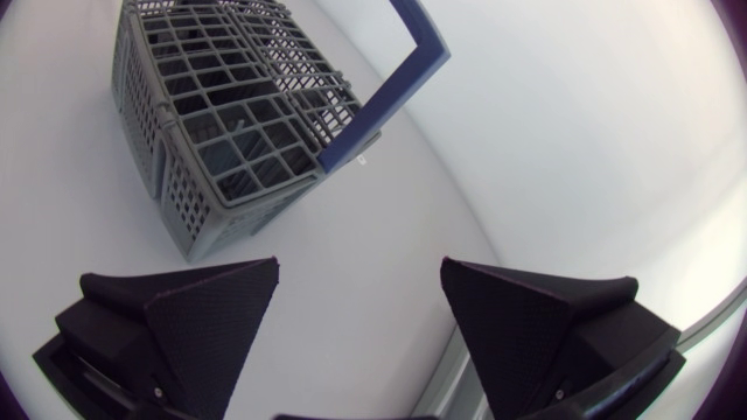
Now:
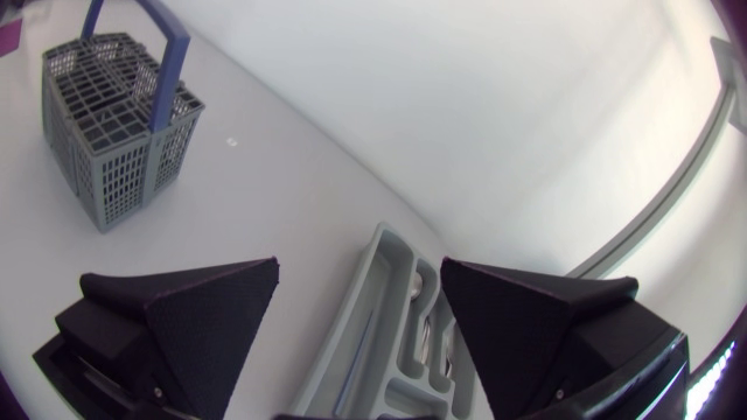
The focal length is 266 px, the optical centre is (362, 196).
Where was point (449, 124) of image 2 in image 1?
[564, 194]
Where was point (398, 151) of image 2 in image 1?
[508, 204]
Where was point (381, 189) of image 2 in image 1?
[480, 239]
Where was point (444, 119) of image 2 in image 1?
[561, 187]
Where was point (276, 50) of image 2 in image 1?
hidden
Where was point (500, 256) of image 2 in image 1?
hidden
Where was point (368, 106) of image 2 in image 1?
[494, 151]
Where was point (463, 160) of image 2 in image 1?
[563, 232]
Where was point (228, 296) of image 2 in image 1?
on the gripper
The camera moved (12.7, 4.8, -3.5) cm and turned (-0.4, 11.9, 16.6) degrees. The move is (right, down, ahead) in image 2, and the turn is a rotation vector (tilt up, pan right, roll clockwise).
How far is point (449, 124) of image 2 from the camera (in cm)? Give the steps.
Match in image 1: (564, 194)
Lens distortion: too large to triangulate
Estimated depth ≈ 60.8 cm
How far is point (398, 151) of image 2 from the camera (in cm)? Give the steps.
Match in image 1: (508, 204)
Lens distortion: too large to triangulate
Estimated depth ≈ 66.8 cm
